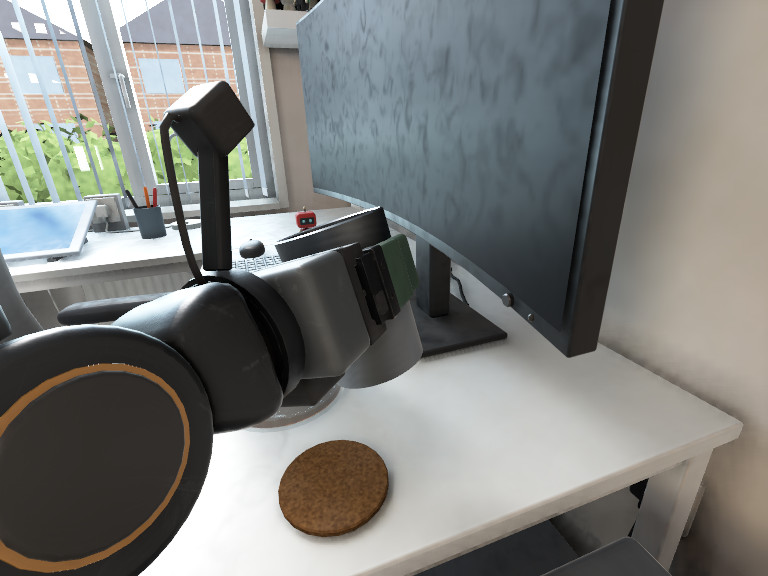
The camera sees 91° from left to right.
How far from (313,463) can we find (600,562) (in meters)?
0.226

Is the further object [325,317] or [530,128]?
[530,128]

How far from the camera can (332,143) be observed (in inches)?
31.37

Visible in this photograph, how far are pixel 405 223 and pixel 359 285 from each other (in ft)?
1.146

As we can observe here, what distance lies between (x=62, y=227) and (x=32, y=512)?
1.299 m

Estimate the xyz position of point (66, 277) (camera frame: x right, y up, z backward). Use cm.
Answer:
(-79.3, 2.6, -93.6)

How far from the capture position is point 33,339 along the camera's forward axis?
0.089 metres

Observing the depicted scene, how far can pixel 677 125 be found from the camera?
39.1 cm

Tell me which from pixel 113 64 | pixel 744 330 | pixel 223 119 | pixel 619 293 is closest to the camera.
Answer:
pixel 223 119

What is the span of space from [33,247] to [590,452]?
1.310 metres

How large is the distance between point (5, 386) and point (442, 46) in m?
0.388

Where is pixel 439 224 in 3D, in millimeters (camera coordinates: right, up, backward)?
(61, 69, -410)

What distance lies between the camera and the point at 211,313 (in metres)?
0.134

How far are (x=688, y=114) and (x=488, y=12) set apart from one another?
264 mm

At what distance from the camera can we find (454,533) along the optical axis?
0.881 feet

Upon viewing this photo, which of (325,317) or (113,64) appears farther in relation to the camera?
(113,64)

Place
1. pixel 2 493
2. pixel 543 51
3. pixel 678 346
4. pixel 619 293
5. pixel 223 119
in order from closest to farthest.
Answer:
pixel 2 493 → pixel 223 119 → pixel 543 51 → pixel 678 346 → pixel 619 293

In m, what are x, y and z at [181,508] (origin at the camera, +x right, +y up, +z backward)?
(-0.059, -0.064, -0.108)

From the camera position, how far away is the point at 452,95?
1.113ft

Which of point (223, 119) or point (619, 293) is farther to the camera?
point (619, 293)

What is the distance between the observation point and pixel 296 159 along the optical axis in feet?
5.247

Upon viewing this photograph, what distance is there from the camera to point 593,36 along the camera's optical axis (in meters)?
0.166

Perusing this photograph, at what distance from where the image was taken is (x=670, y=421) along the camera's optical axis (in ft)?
1.190
